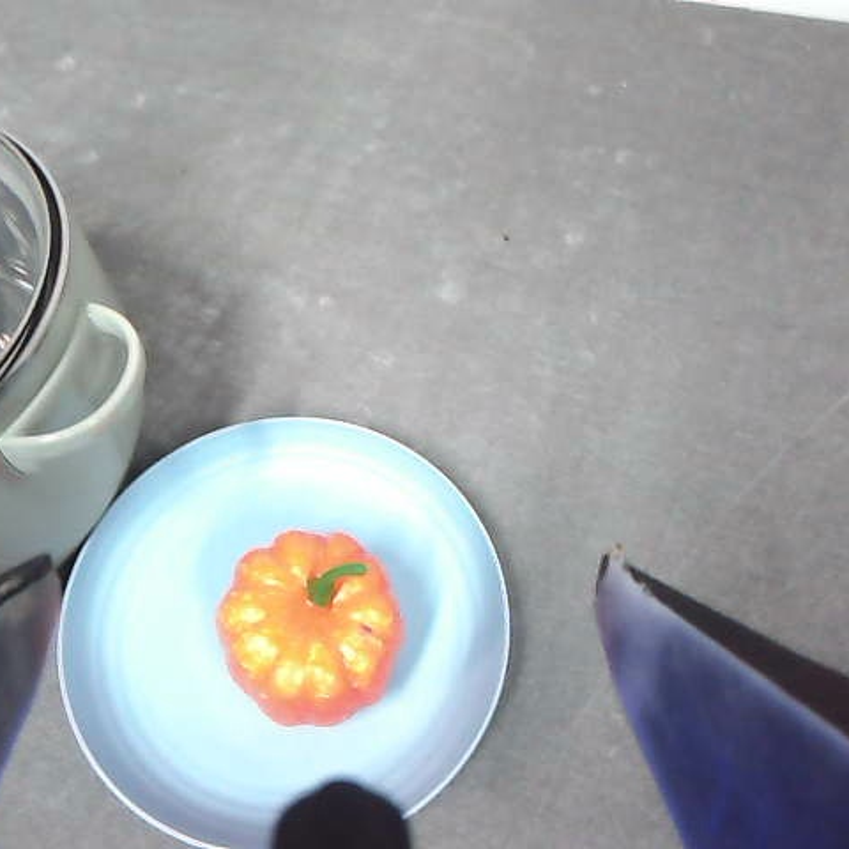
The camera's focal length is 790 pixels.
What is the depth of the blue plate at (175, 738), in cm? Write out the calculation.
Physical span ≈ 17.1 cm
Edges: (236, 427), (316, 786)
Span in pixels = √((316 - 236)² + (786 - 427)²) = 368 px
Distance from the camera = focal length · physical span / span in pixels = 790 · 17.1 / 368 = 36.7 cm
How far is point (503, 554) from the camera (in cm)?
39.0
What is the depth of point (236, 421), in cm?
43.8
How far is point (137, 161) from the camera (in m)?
0.553
